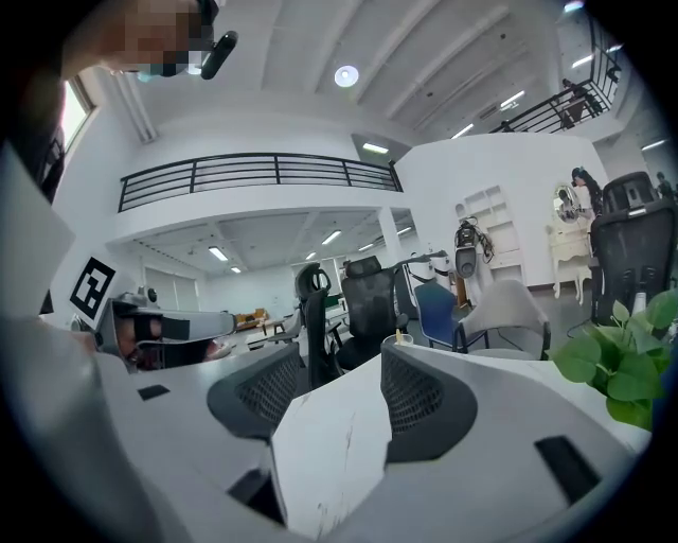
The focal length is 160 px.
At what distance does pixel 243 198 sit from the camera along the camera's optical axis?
7.015 feet

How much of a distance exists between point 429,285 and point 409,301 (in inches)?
55.14

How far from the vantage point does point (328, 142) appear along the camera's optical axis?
10.867 feet

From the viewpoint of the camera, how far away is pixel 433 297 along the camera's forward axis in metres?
1.262

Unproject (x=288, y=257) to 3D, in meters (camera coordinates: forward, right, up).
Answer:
(6.300, -2.067, 0.482)

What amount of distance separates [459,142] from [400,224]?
3393mm

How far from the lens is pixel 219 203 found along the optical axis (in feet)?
6.509

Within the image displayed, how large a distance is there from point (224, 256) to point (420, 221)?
489.1cm

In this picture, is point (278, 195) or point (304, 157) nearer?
point (278, 195)

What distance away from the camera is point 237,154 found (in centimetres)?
227.3

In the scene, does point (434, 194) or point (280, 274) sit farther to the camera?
point (280, 274)

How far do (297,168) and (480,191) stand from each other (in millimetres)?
3422

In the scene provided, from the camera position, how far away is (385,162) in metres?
5.343

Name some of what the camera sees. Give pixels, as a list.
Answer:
- cup [399,342]

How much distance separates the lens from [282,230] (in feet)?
12.495

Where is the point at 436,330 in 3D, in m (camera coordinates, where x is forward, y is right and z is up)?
(1.155, 0.799, -0.504)

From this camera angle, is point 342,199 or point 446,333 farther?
point 342,199

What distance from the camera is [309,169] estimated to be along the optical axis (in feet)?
9.567
